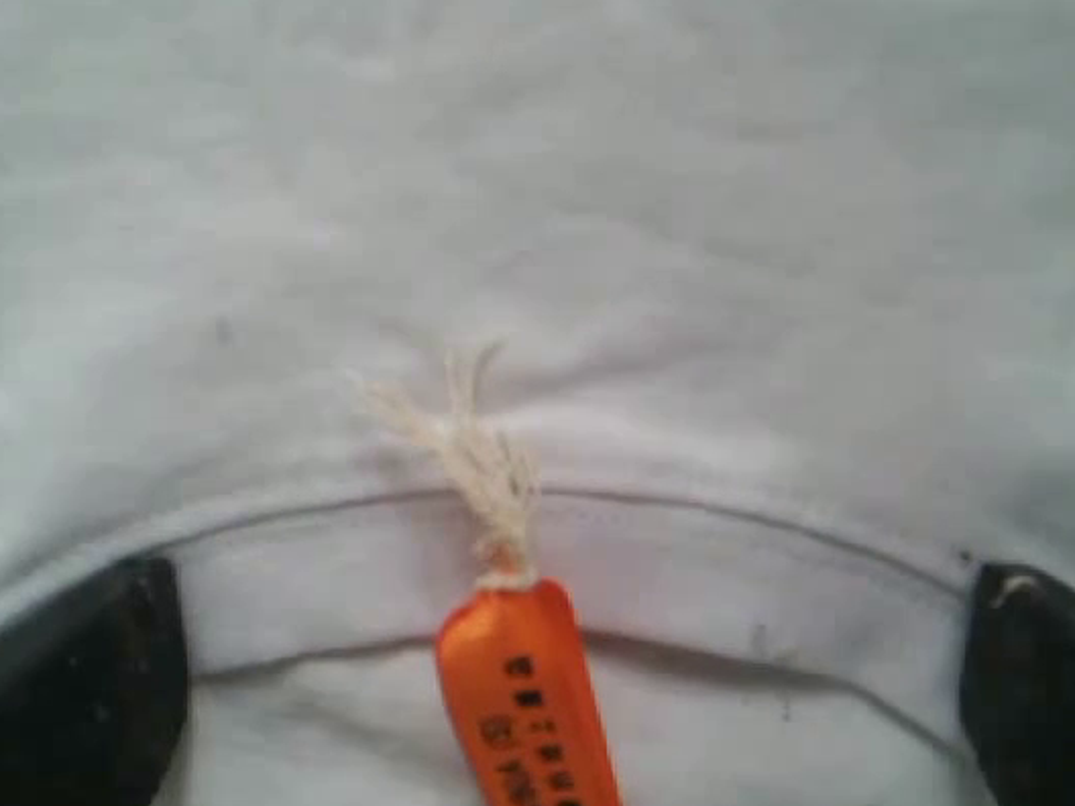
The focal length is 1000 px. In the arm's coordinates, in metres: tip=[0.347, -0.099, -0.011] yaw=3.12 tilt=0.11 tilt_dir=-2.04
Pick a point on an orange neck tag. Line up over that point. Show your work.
Orange neck tag: pixel (532, 729)
Where the gripper would land: (584, 635)
Offset right in the image ≈ -0.007 m
Offset up in the image ≈ 0.001 m
Image right, in the arm's axes = (cos(yaw), sin(yaw)) = (cos(3.12), sin(3.12)) = (-1.000, 0.022)
Image up, in the arm's axes = (-sin(yaw), cos(yaw)) = (-0.022, -1.000)
Move = offset right × image right + offset up × image up = -0.007 × (-1.000, 0.022) + 0.001 × (-0.022, -1.000) = (0.007, -0.001) m
Goal = tip + move = (0.347, -0.099) + (0.007, -0.001) = (0.354, -0.100) m
Length of the move = √(0.007² + (-0.001)²) = 0.007 m
Already lined up (within 0.02 m)? 0.007 < 0.02, so yes
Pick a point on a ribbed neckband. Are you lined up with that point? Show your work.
Ribbed neckband: pixel (736, 574)
Where the gripper would land: (584, 635)
Offset right in the image ≈ 0.018 m
Offset up in the image ≈ 0.007 m
Image right, in the arm's axes = (cos(yaw), sin(yaw)) = (cos(3.12), sin(3.12)) = (-1.000, 0.022)
Image up, in the arm's axes = (-sin(yaw), cos(yaw)) = (-0.022, -1.000)
Move = offset right × image right + offset up × image up = 0.018 × (-1.000, 0.022) + 0.007 × (-0.022, -1.000) = (-0.018, -0.007) m
Goal = tip + move = (0.347, -0.099) + (-0.018, -0.007) = (0.329, -0.106) m
Length of the move = √((-0.018)² + (-0.007)²) = 0.019 m
Lined up (within 0.02 m)? 0.019 < 0.02, so yes
